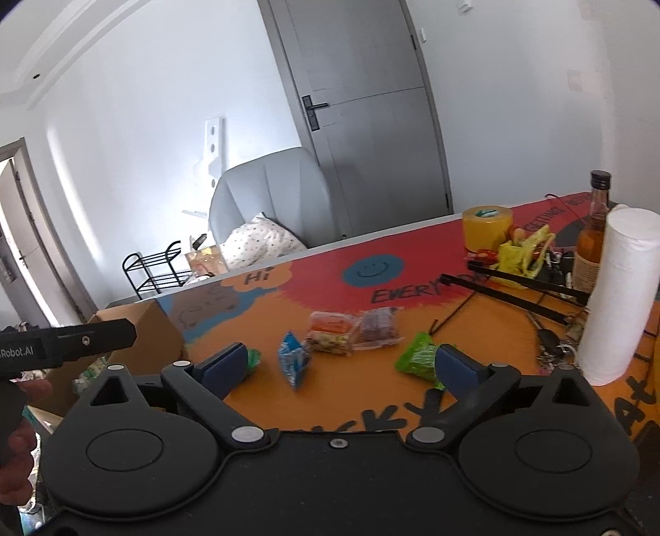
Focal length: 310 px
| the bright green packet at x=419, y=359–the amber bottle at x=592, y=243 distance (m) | 0.235 |
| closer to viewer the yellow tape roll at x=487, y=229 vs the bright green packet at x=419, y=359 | bright green packet |
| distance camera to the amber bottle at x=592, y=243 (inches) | 10.0 |
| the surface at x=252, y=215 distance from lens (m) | 1.140 |
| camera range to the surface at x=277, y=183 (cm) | 111.5 |
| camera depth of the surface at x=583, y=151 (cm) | 54.7 |
